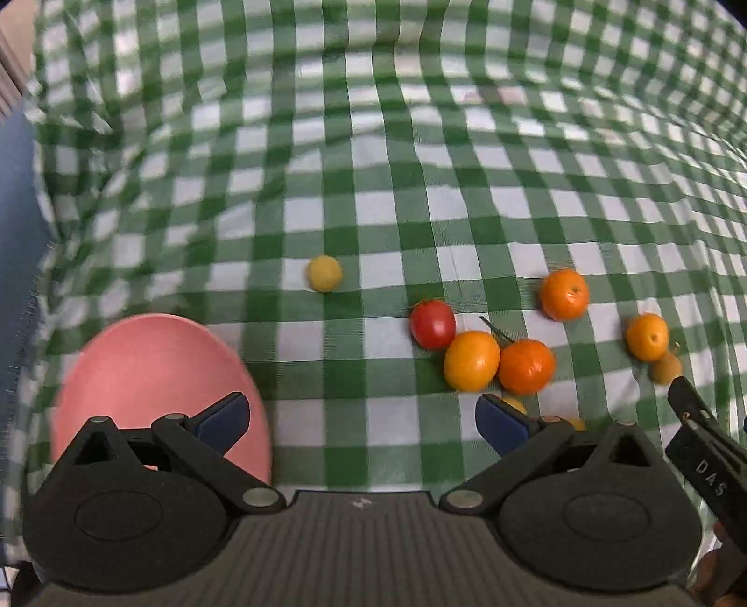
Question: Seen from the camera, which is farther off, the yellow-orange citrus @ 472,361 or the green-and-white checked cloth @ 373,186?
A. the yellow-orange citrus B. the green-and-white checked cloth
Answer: B. the green-and-white checked cloth

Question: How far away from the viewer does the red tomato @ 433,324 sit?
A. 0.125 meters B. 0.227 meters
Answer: B. 0.227 meters

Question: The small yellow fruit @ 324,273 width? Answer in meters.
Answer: 0.027 meters

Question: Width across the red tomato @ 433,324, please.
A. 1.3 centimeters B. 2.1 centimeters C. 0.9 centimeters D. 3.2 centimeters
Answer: D. 3.2 centimeters

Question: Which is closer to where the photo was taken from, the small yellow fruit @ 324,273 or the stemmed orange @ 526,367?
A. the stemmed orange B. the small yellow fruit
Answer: A. the stemmed orange

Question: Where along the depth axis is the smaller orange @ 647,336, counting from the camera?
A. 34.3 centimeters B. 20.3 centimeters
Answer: B. 20.3 centimeters

